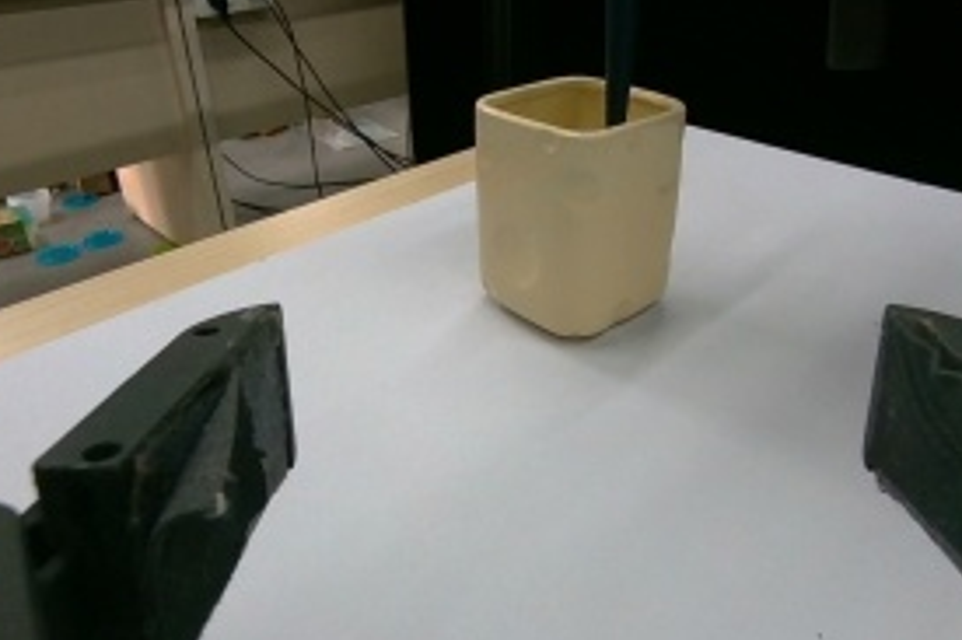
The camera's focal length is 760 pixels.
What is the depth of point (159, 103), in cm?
154.4
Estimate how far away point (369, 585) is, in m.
0.255
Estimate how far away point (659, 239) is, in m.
0.380
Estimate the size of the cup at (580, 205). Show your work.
Real size ≈ 13.8 cm
Edges: (580, 78), (580, 337)
Size in the image = 337 - 78 = 259 px
